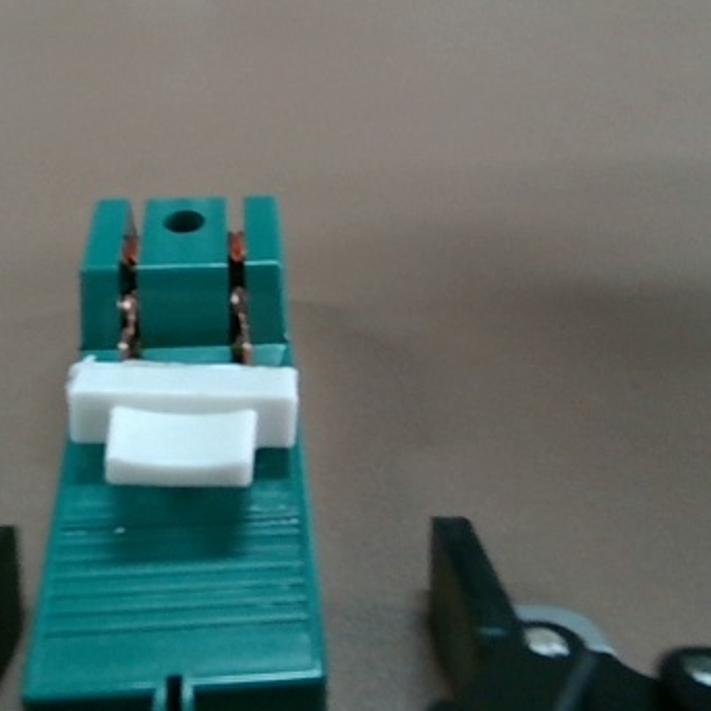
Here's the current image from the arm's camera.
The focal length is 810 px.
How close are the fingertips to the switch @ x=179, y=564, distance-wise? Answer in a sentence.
Measured at the fingertips, my distance to the switch @ x=179, y=564 is 0.047m.
